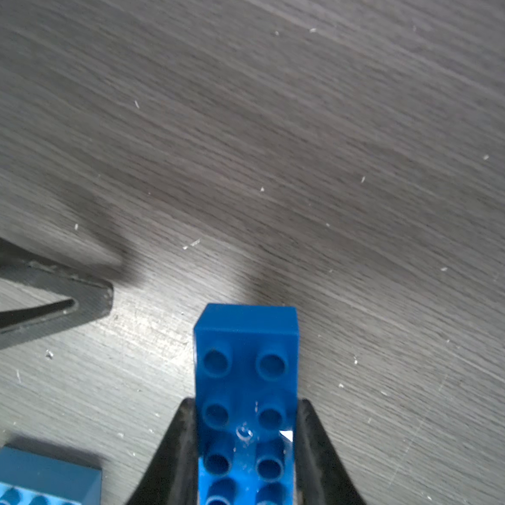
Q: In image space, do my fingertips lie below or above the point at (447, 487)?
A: above
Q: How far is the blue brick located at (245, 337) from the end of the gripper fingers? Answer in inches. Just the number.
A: 1.3
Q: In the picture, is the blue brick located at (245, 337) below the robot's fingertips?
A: no
